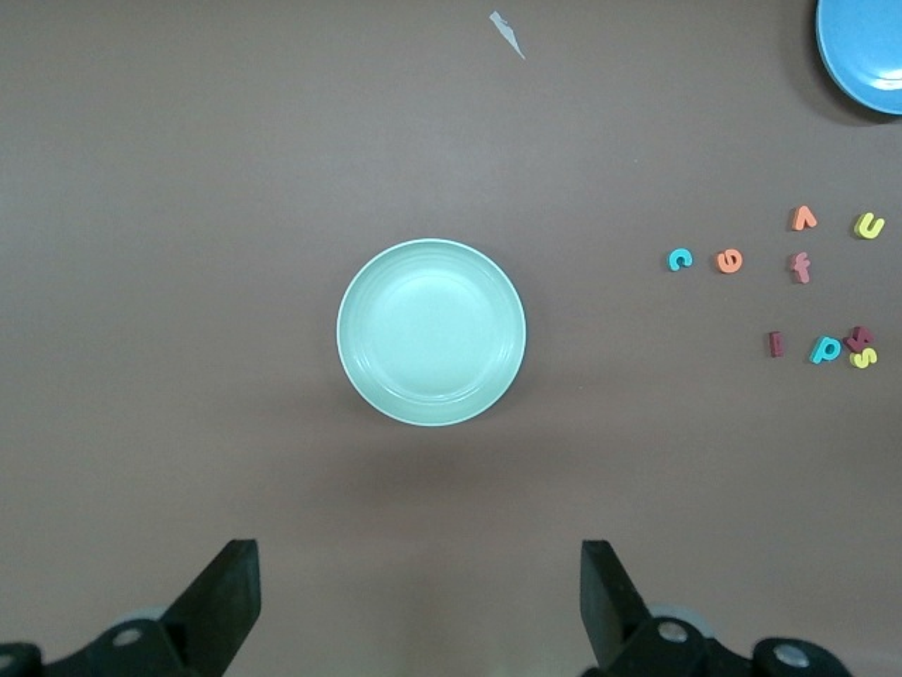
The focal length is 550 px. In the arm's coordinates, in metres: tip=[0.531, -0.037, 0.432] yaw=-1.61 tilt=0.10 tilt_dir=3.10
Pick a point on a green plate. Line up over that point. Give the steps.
Green plate: at (430, 313)
Spot straight below the gripper: (445, 328)
Error right in the image ~ -0.017 m
Error up in the image ~ 0.015 m
Image right, in the arm's axes = (cos(yaw), sin(yaw)) = (cos(-1.61), sin(-1.61)) = (-0.039, -0.999)
Image up, in the arm's axes = (-sin(yaw), cos(yaw)) = (0.999, -0.039)
Move = error right * image right + error up * image up = -0.017 * (-0.039, -0.999) + 0.015 * (0.999, -0.039) = (0.016, 0.016) m
New position = tip + move = (0.531, -0.037) + (0.016, 0.016) = (0.547, -0.021) m
Length of the move = sqrt(0.016**2 + 0.016**2) = 0.023 m
Already lined up (within 0.02 m)? 0.023 >= 0.02, so no
